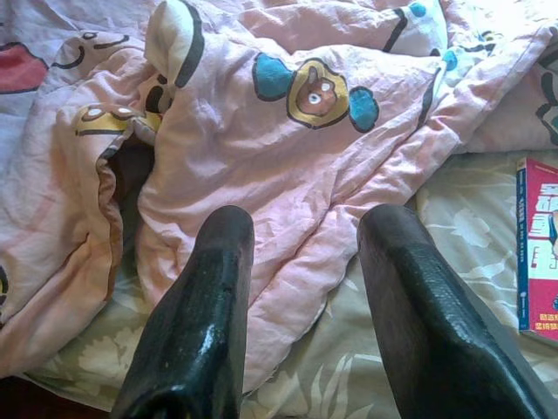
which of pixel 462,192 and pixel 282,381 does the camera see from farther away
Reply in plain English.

Of pixel 462,192 and pixel 282,381, the one sitting further away is pixel 462,192.

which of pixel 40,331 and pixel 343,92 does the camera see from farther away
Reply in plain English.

Of pixel 40,331 and pixel 343,92, the one sitting further away is pixel 343,92.

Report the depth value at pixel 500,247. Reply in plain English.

In camera coordinates, pixel 500,247 has a depth of 25.7 centimetres.

